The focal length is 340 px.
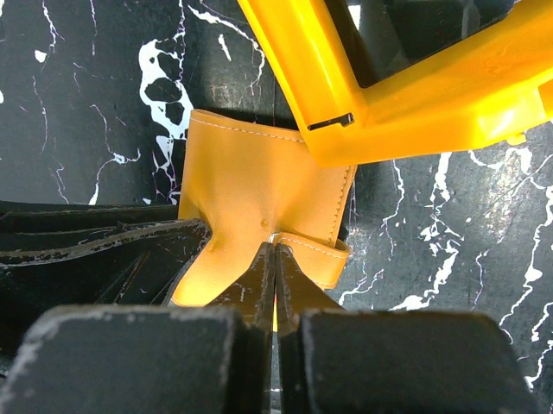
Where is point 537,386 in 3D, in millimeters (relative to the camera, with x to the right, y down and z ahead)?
(141, 97, 184)

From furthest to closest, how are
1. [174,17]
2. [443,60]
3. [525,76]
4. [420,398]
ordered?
[174,17] > [443,60] > [525,76] > [420,398]

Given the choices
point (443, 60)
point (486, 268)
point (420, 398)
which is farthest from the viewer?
point (486, 268)

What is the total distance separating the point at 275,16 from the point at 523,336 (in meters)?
0.19

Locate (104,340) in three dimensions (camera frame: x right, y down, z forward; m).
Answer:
(-0.017, 0.013, 0.033)

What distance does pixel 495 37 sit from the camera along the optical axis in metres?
0.11

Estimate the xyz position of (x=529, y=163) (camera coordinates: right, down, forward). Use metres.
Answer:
(0.106, -0.020, 0.142)

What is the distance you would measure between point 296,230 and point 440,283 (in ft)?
0.26

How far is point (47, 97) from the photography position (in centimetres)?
16.5

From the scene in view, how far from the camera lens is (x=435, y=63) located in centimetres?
11.6

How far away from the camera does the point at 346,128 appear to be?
103 mm

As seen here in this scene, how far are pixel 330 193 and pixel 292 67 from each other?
0.06 metres

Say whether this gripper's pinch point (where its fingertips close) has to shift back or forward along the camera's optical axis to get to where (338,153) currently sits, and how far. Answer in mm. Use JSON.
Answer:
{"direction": "back", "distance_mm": 39}

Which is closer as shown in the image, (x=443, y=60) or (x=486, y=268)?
(x=443, y=60)

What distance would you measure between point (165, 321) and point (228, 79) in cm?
13.5

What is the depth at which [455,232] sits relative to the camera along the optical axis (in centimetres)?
15.9

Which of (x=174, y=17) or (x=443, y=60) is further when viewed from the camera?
(x=174, y=17)

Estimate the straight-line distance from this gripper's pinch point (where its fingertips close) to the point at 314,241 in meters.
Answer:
0.02

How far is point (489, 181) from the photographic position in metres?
0.15

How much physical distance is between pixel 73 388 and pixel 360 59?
0.14m

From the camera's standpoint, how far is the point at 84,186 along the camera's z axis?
18.2 centimetres

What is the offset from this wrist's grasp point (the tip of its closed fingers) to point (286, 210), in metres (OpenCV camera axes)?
(0.005, -0.019, 0.009)

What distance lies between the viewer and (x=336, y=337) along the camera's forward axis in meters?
0.03

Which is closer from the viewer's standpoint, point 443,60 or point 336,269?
point 443,60

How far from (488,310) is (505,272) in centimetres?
2.4

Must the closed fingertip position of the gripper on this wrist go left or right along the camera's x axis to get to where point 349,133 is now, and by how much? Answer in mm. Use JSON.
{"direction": "right", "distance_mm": 23}

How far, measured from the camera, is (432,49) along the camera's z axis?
0.429 ft
